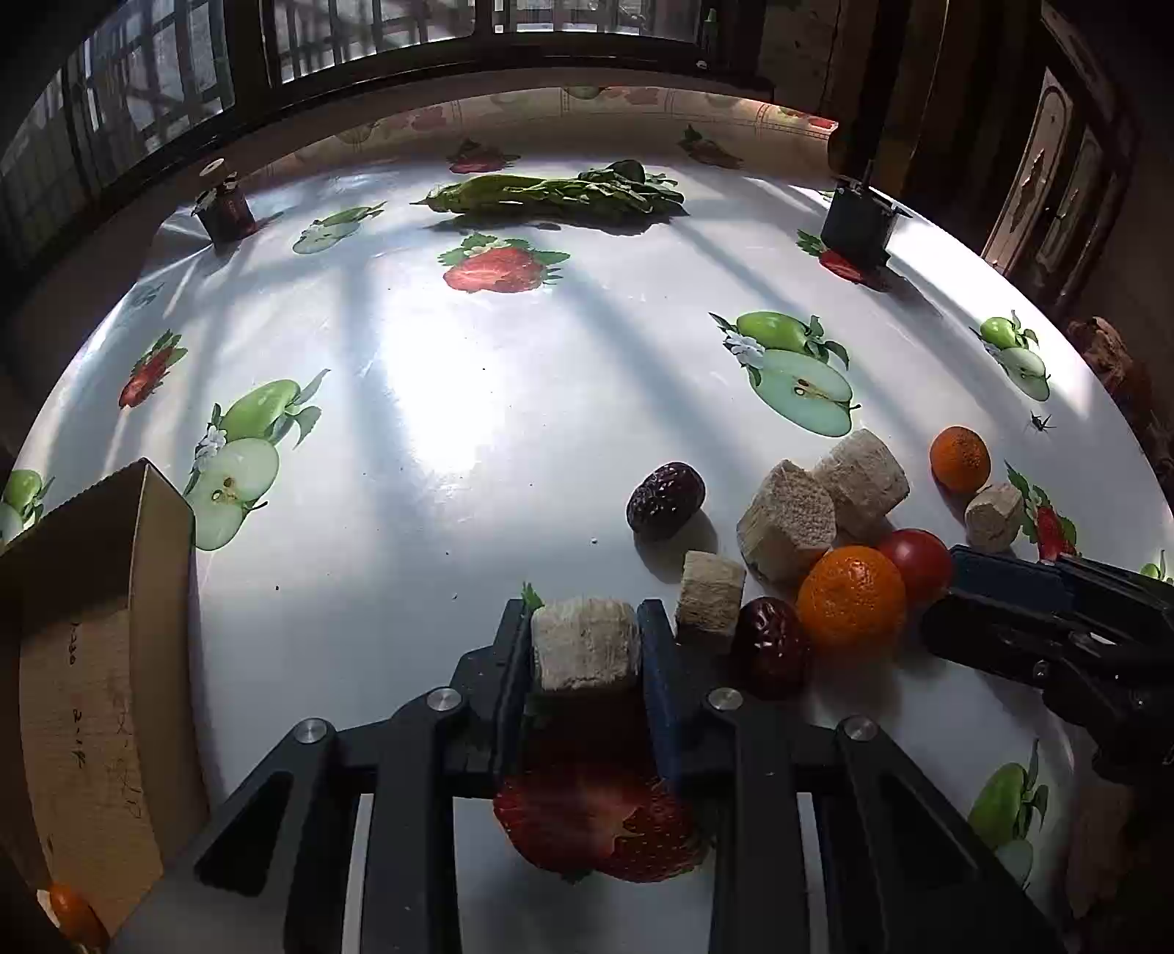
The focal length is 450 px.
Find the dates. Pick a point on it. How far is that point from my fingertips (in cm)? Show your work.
Where the fingertips would meet: pixel (583, 612), depth ≈ 13.1 cm
Dates: pixel (664, 497), depth ≈ 13.5 cm
Ahead = object depth - fingertip depth = 13.5 - 13.1 = 0.4 cm
Right of the fingertips ≈ 2.4 cm
Down from the fingertips ≈ -3.4 cm
Total distance = √(ahead² + right² + down²) = √(0.4² + 2.4² + (-3.4)²) = 4.2 cm
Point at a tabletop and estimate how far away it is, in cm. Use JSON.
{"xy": [456, 410], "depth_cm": 17.2}
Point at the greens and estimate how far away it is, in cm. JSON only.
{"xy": [557, 195], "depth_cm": 26.9}
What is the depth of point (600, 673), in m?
0.099
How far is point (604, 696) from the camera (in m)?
0.106
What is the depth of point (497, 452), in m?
0.161
